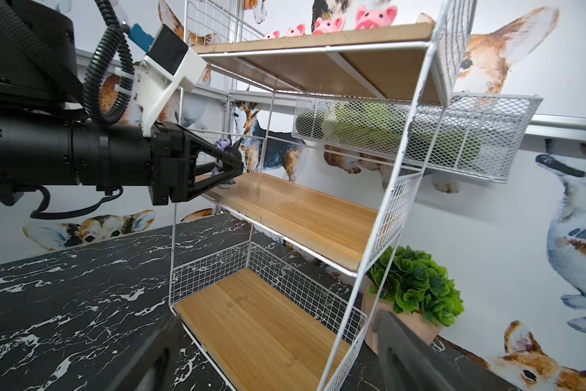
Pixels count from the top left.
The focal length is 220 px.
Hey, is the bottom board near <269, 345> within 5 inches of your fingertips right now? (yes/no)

No.

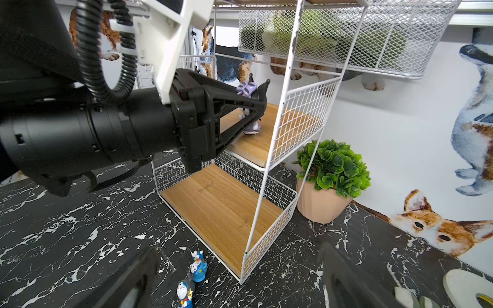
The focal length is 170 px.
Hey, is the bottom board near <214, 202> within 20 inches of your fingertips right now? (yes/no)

Yes.

